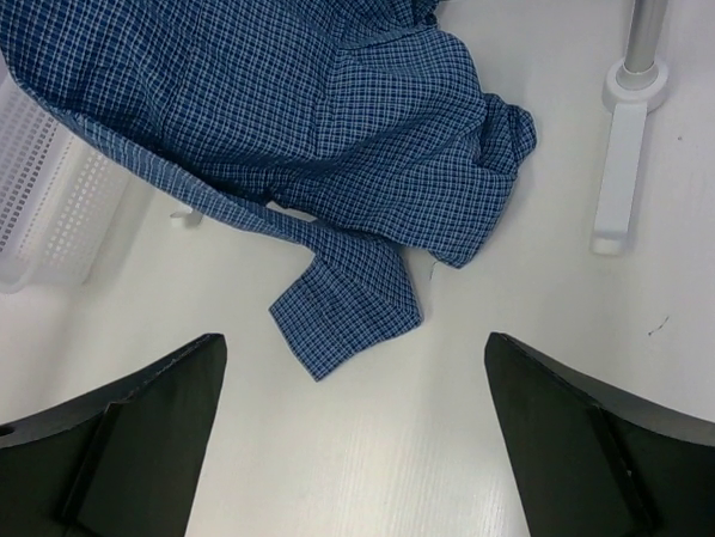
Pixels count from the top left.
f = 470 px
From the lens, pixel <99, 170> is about 643 millimetres away.
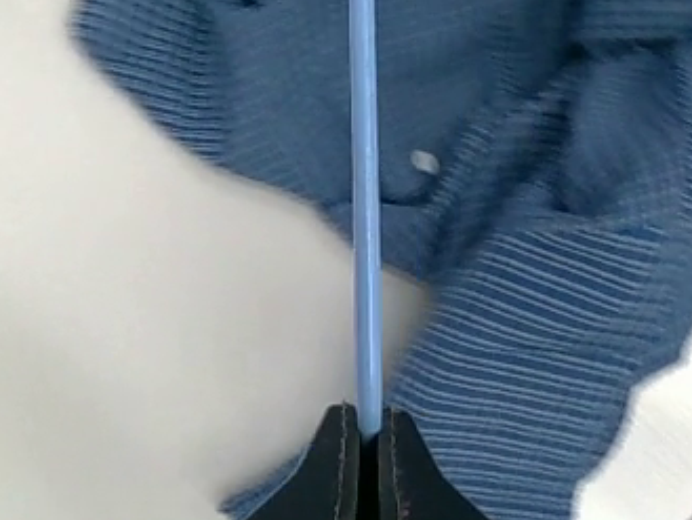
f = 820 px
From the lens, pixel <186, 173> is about 490 millimetres away.
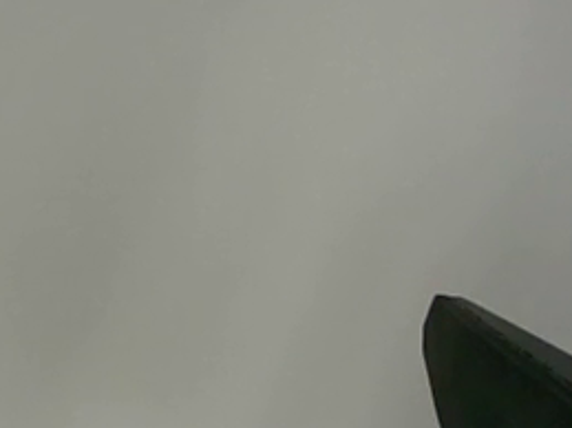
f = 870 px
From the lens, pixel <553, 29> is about 499 millimetres away.
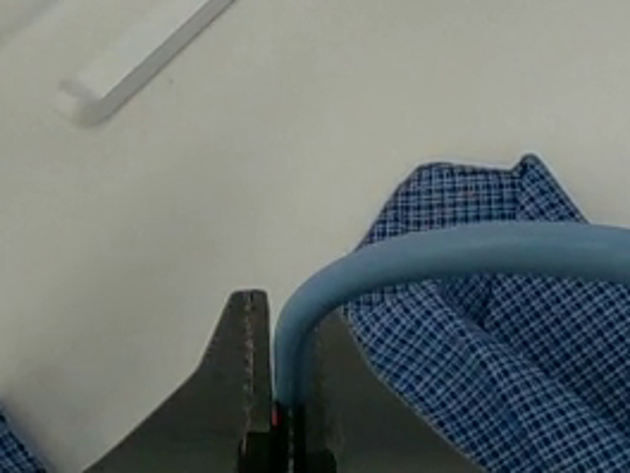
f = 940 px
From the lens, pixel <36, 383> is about 545 millimetres away.
